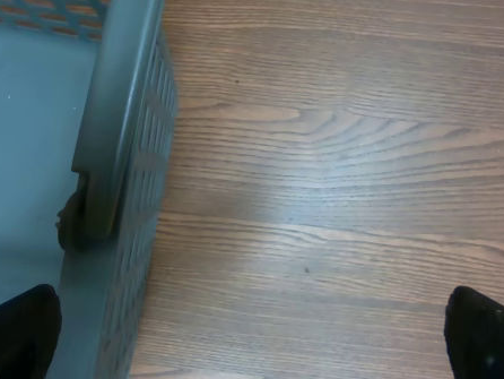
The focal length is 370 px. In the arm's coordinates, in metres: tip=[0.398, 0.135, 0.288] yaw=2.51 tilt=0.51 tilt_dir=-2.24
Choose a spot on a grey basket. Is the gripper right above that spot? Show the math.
Grey basket: at (3, 39)
Where the gripper would land: (242, 222)
Error right in the image: about -0.255 m
Error up in the image: about 0.193 m
Image right, in the arm's axes = (cos(yaw), sin(yaw)) = (cos(2.51), sin(2.51)) = (-0.807, 0.590)
Image up, in the arm's axes = (-sin(yaw), cos(yaw)) = (-0.590, -0.807)
Move = error right * image right + error up * image up = -0.255 * (-0.807, 0.590) + 0.193 * (-0.590, -0.807) = (0.092, -0.306) m
Target = tip + move = (0.398, 0.135) + (0.092, -0.306) = (0.490, -0.171) m
Length of the move = sqrt(0.092^2 + (-0.306)^2) = 0.320 m
Lined up (within 0.02 m)? 0.320 >= 0.02, so no
